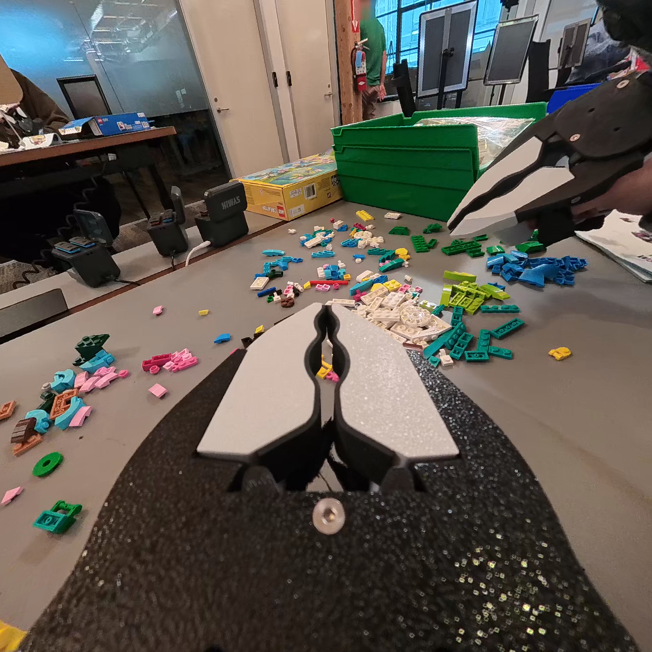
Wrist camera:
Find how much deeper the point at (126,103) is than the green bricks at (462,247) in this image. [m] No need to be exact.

The gap is 2.44 m.

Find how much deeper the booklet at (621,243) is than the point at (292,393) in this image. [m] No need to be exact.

The gap is 0.24 m.

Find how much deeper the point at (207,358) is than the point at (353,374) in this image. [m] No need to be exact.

The gap is 0.17 m.

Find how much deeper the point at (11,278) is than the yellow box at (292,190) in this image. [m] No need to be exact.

The gap is 1.84 m.

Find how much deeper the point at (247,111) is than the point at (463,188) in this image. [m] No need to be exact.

The gap is 3.21 m.

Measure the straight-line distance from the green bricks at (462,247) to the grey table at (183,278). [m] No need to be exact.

The distance is about 0.38 m.

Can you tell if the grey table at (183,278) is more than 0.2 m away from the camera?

yes

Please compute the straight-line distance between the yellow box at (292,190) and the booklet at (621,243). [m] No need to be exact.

It comes to 0.47 m.

